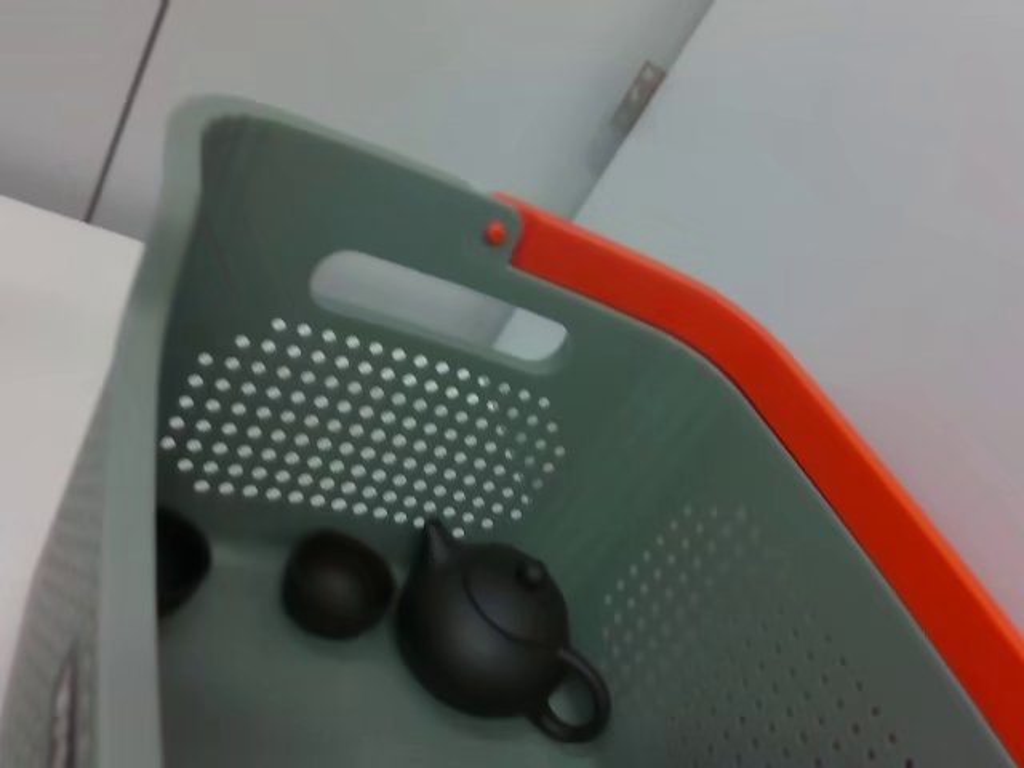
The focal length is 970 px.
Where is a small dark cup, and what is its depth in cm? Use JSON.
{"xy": [335, 586], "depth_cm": 41.7}
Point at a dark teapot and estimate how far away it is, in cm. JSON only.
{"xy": [493, 637], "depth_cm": 40.6}
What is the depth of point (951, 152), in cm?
43.2
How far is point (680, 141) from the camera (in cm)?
58.6
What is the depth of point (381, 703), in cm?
40.6
